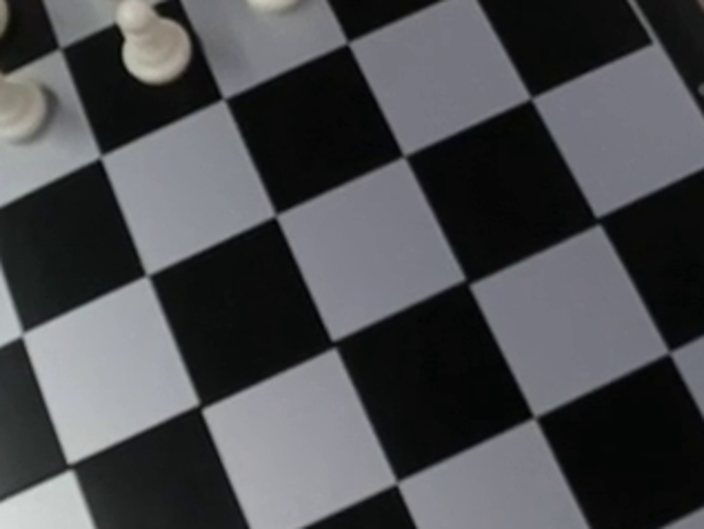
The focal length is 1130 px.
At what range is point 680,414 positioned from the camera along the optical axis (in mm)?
228

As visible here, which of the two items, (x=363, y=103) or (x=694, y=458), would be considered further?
(x=363, y=103)

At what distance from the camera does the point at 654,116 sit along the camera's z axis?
9.69 inches

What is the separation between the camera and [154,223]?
254 mm

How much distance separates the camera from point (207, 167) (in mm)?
256

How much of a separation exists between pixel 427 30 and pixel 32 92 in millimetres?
94

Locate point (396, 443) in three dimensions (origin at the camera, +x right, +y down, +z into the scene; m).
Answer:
(0.009, 0.037, 0.233)

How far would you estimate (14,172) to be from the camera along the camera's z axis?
0.262 meters

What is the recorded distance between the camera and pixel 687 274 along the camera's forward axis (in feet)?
0.773

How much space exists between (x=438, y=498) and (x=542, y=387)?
0.032 metres

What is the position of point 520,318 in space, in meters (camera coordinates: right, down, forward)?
(0.036, 0.012, 0.237)

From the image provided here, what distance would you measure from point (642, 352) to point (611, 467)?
2.5 cm

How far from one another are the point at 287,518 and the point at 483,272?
66mm

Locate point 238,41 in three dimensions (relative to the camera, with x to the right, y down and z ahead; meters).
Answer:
(-0.027, -0.052, 0.264)

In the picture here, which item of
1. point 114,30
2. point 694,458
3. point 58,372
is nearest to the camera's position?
point 694,458

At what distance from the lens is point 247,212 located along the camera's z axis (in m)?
0.251

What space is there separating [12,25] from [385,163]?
102 mm

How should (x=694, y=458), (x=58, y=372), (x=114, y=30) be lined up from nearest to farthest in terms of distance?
(x=694, y=458), (x=58, y=372), (x=114, y=30)

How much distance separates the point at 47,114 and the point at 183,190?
4.0 centimetres

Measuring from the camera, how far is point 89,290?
0.251 meters

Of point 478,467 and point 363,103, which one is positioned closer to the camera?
point 478,467

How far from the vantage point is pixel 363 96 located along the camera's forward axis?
10.07 inches

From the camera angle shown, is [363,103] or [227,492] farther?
[363,103]
